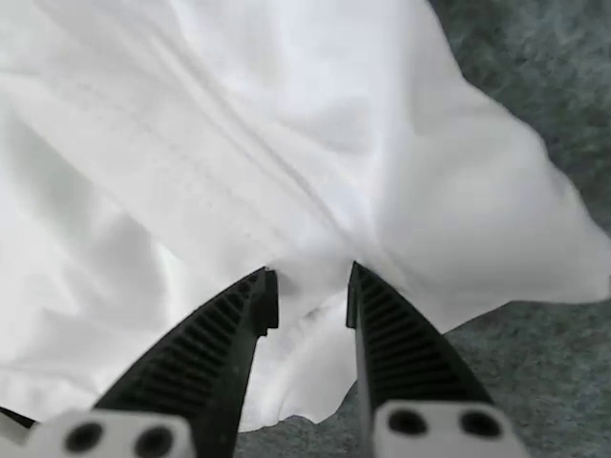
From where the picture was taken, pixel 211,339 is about 9.9 centimetres away.
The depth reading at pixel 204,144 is 11.2 centimetres.
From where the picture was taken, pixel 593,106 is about 8.9 centimetres away.
